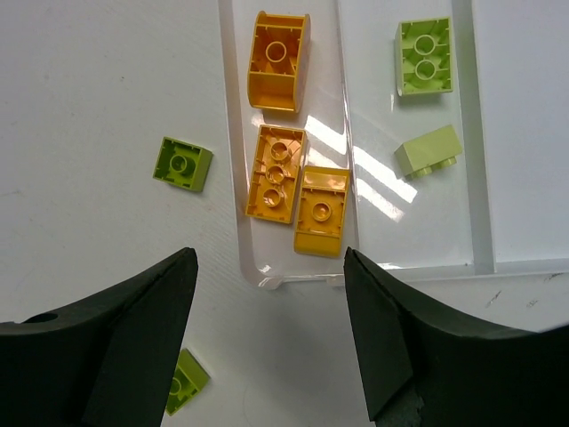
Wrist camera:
Query: The yellow-orange lego located at <324, 184> stays put; if you carried the green lego located at <182, 164> there, would you move it right or left across the image?
Result: right
Query: Which horizontal direction in the frame leads the green lego located at <182, 164> to the lime green brick located at <431, 151>?
Result: right
Query: Would going 4 cm forward leave the gripper's fingertips short of the lime green brick located at <431, 151>? Yes or no?
Result: yes
Query: If the gripper moves 7 cm straight forward, do its fingertips overshoot the position level with the green lego located at <182, 164>? Yes or no?
Result: no
